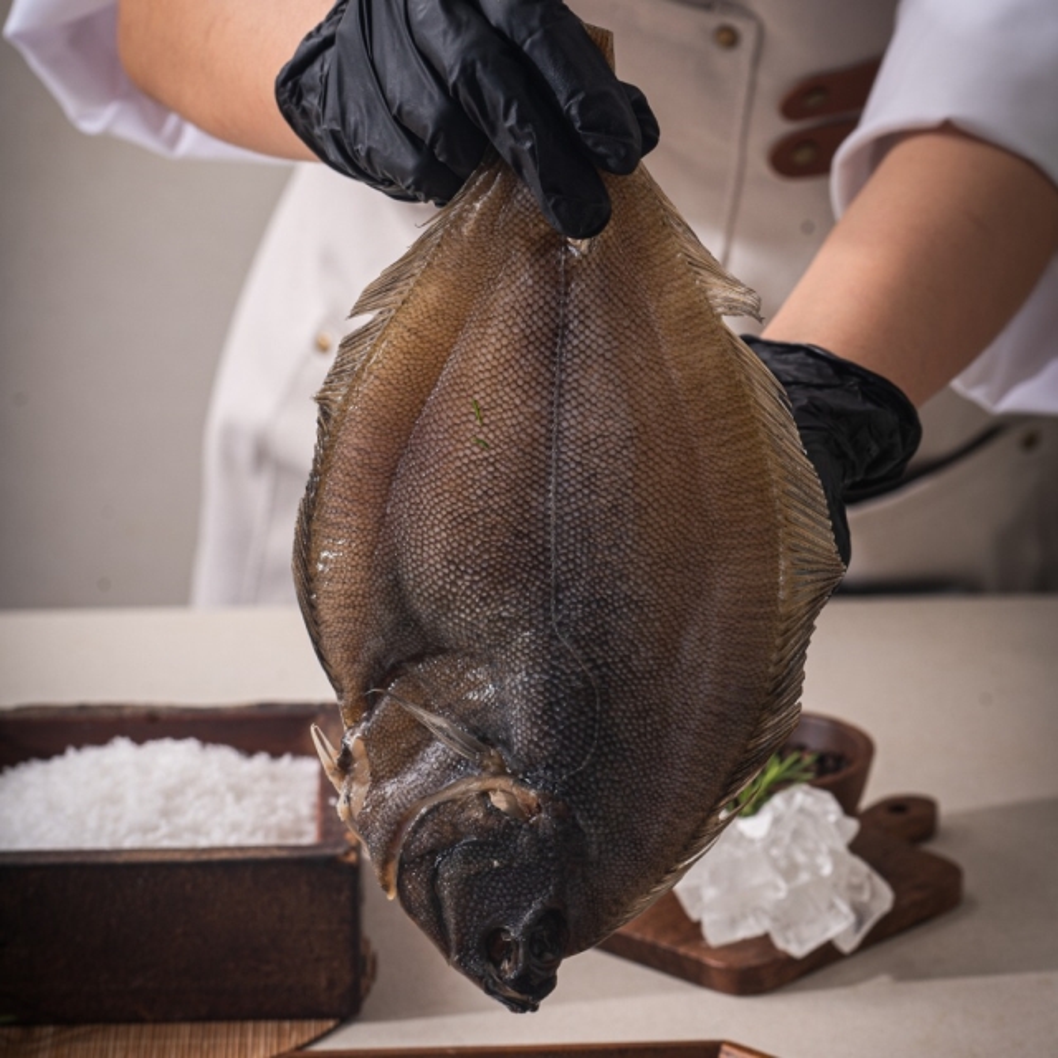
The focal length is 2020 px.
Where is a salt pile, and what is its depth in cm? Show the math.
Pixel: (787, 878)
Opposite edges: (676, 886), (880, 875)
Span in the image = √((880 − 676)² + (886 − 875)²) = 204 px
Physical span ≈ 8.2 cm
Depth = focal length × physical span / span in the image = 2020 × 8.2 / 204 = 81.2 cm
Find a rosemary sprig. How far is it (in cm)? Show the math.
Pixel: (776, 779)
Opposite edges: (733, 810), (812, 752)
Span in the image = √((812 − 733)² + (810 − 752)²) = 98 px
Physical span ≈ 4.2 cm
Depth = focal length × physical span / span in the image = 2020 × 4.2 / 98 = 86.6 cm
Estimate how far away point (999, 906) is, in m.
0.860
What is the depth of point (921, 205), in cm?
80.1
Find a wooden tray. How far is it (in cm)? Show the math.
Pixel: (759, 953)
Opposite edges: (604, 949), (941, 857)
Span in the image = √((941 − 604)² + (949 − 857)²) = 349 px
Physical span ≈ 14.3 cm
Depth = focal length × physical span / span in the image = 2020 × 14.3 / 349 = 82.8 cm
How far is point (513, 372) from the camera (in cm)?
57.9
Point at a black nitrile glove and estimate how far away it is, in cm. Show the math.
Pixel: (843, 422)
Opposite edges: (789, 343), (880, 486)
Span in the image = √((880 − 789)² + (486 − 343)²) = 169 px
Physical span ≈ 6.1 cm
Depth = focal length × physical span / span in the image = 2020 × 6.1 / 169 = 72.9 cm
